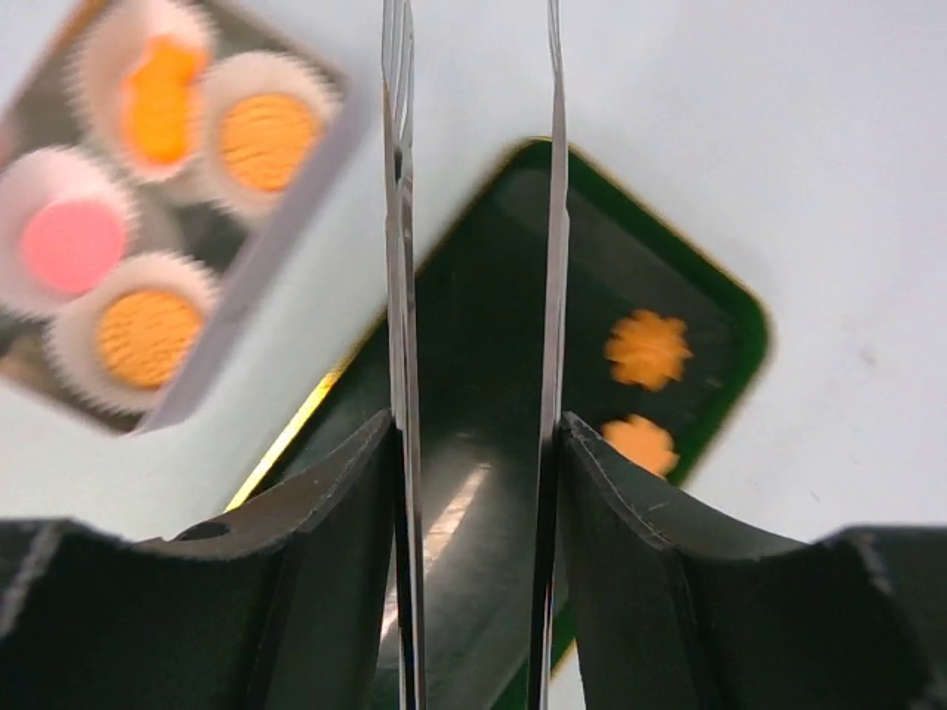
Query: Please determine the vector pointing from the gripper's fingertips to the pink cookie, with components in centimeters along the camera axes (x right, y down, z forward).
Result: [-19.3, -7.4, 12.4]
